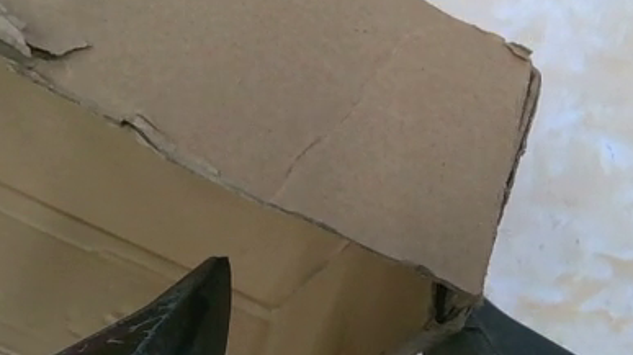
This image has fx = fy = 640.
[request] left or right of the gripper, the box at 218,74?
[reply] Left, that's it.
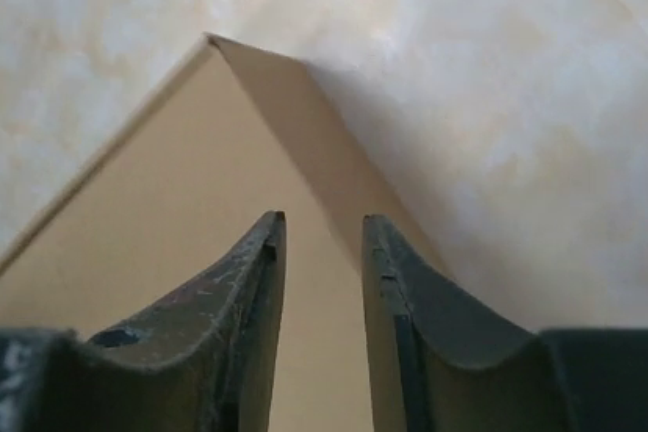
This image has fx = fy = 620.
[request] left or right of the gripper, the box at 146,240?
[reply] Left, that's it.
